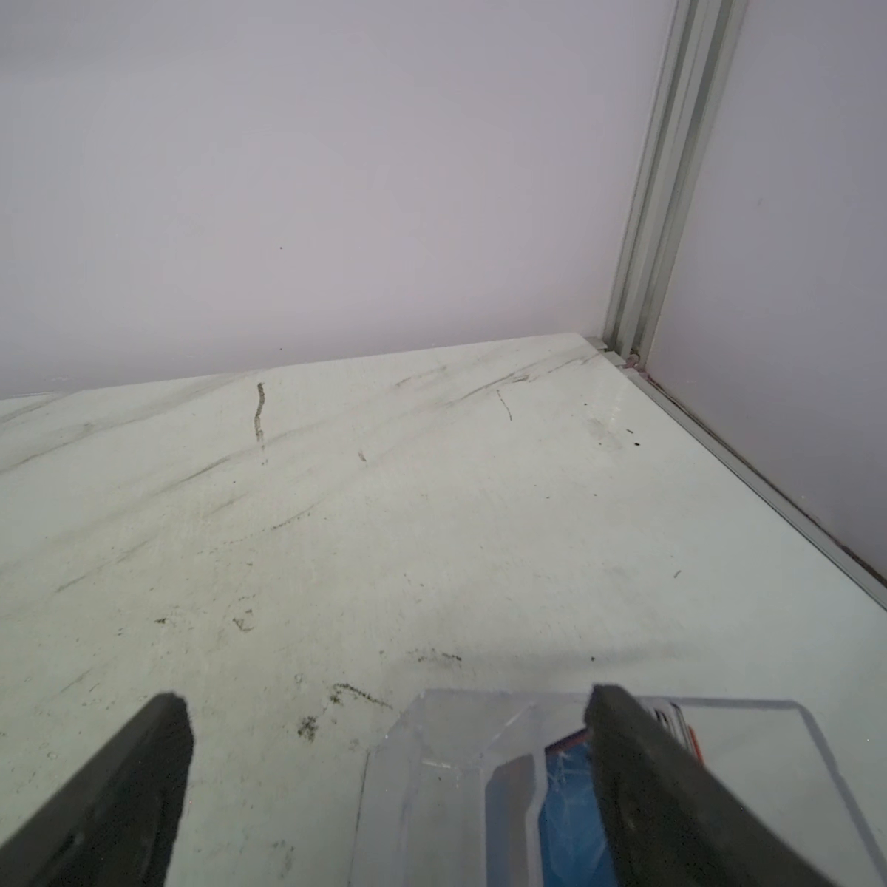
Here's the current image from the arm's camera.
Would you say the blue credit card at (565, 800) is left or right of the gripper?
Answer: right
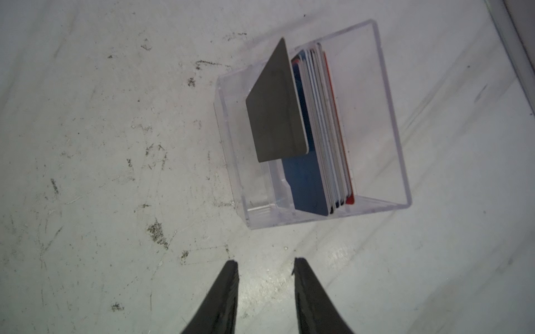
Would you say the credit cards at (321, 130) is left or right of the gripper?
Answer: right
